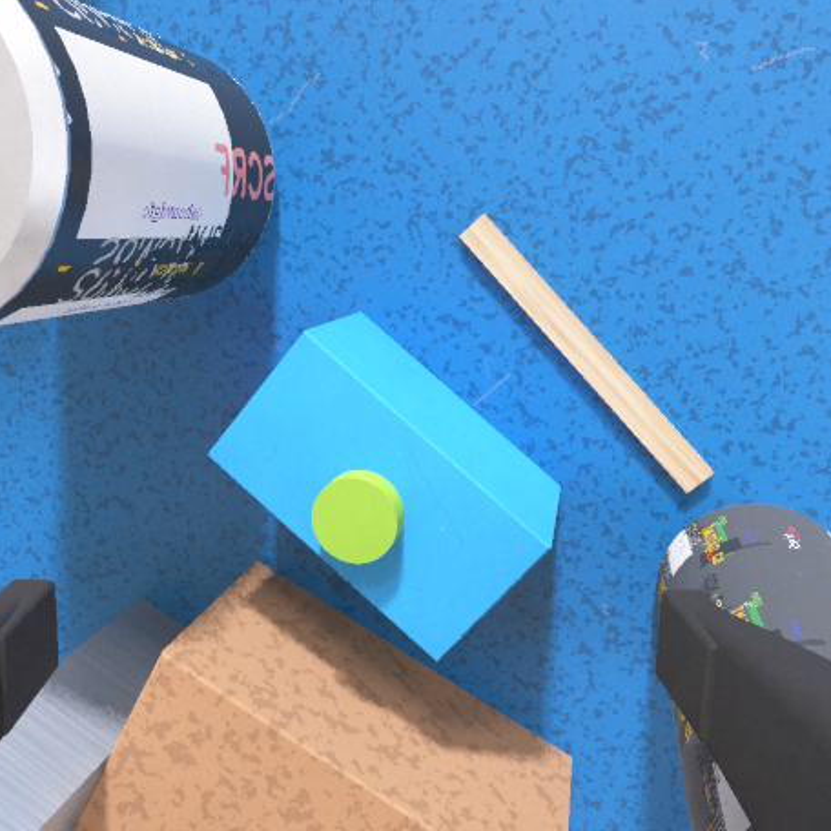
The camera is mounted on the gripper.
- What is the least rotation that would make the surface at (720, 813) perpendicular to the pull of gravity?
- Approximately 90 degrees.
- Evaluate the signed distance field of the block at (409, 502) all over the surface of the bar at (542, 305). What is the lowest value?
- Approximately 3 cm.
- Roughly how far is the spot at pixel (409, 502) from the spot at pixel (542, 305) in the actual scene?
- Approximately 7 cm.
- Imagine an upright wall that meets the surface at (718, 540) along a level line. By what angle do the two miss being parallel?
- Approximately 0 degrees.
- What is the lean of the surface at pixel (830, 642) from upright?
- Approximately 0 degrees.
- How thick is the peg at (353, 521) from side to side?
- Approximately 2 cm.
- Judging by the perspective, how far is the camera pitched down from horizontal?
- Approximately 73 degrees.
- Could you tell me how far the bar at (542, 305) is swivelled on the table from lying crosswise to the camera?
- Approximately 47 degrees.
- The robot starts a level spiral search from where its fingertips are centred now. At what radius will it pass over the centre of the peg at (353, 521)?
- Approximately 2 cm.
